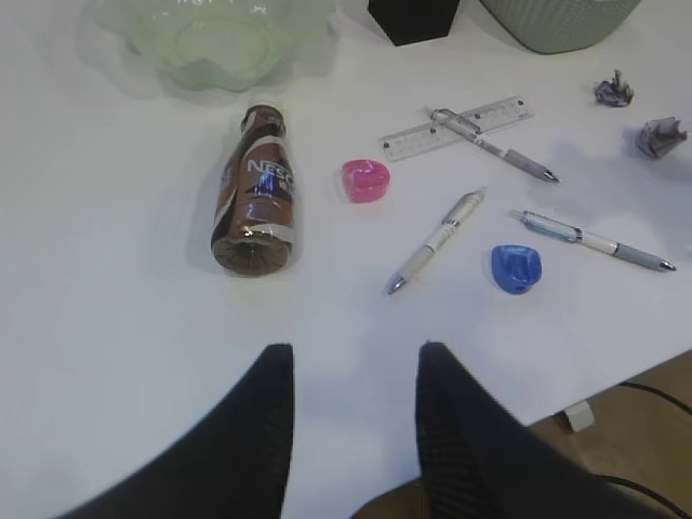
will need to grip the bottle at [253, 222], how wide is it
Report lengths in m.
Around 0.052 metres, I'd say.
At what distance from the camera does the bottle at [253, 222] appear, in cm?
That's 36.8 centimetres.
